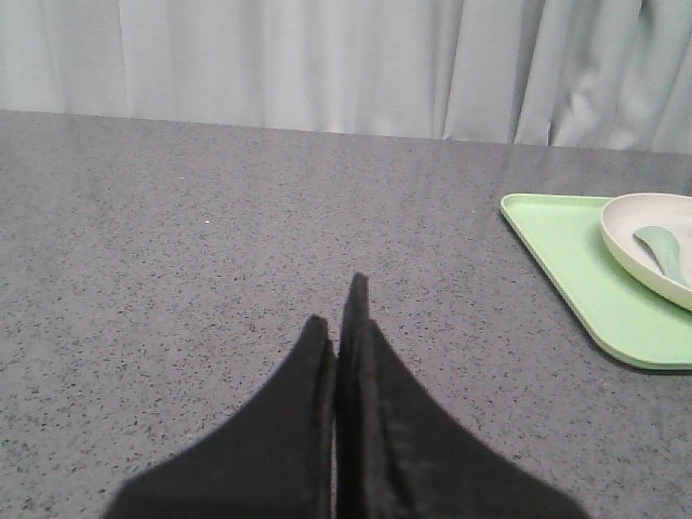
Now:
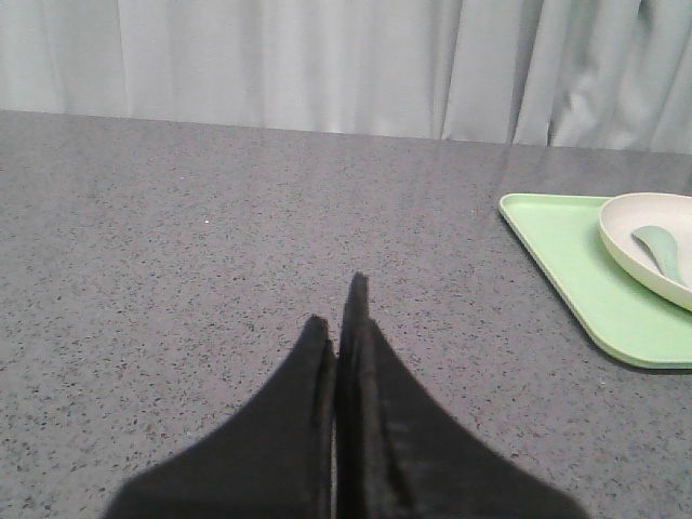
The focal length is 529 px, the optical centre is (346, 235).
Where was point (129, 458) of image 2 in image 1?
[129, 460]
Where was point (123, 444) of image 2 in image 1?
[124, 446]
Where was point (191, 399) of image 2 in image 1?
[192, 400]
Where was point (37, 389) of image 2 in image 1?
[37, 390]
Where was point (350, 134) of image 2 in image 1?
[351, 134]
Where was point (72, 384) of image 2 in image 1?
[73, 385]
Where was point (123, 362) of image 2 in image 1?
[124, 363]
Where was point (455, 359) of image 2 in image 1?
[456, 360]
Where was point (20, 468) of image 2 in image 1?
[19, 469]
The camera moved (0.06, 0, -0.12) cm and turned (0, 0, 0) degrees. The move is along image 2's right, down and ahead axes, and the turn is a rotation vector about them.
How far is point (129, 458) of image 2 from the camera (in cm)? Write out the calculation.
Same point in image 1: (129, 460)
Lens distortion: small
Corrected for the turn = (129, 460) rotated by (0, 0, 0) degrees = (129, 460)
Shift in y = 460 - 458 = 2 px, too small to triangulate
Depth: about 28.7 cm
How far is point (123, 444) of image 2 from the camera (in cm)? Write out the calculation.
Same point in image 1: (124, 446)
Lens distortion: small
Corrected for the turn = (124, 446) rotated by (0, 0, 0) degrees = (124, 446)
Shift in y = 446 - 444 = 2 px, too small to triangulate
Depth: about 29.4 cm
